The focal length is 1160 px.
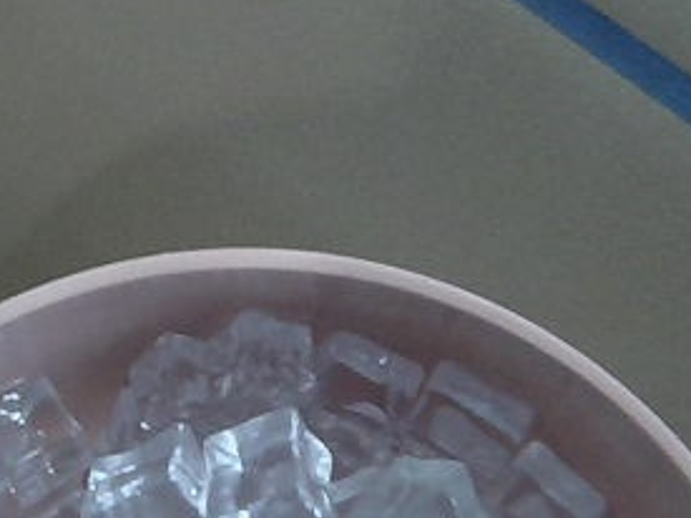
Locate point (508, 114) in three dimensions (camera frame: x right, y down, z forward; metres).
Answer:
(0.039, -0.035, 0.285)

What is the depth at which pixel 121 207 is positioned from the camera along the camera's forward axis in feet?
0.917

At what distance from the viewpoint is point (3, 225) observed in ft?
0.912

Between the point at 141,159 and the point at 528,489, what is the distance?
0.395 ft

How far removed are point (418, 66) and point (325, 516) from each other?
114 millimetres

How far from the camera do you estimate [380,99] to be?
283 millimetres

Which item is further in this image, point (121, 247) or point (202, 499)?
point (121, 247)

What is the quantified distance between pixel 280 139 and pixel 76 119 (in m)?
0.050

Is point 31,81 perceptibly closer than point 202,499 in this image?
No

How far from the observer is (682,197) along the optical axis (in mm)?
287

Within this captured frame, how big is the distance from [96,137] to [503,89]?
0.099 meters

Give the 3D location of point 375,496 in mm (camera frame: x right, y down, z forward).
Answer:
(6, 47, 231)

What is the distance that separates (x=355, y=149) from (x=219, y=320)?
0.073 metres

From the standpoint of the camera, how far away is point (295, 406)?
0.235 m

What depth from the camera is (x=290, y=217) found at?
0.282 meters

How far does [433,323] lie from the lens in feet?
0.662

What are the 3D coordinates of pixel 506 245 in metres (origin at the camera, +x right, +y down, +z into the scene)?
(0.039, -0.003, 0.284)

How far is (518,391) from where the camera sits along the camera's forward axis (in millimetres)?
217

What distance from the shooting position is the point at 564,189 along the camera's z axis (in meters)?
0.285
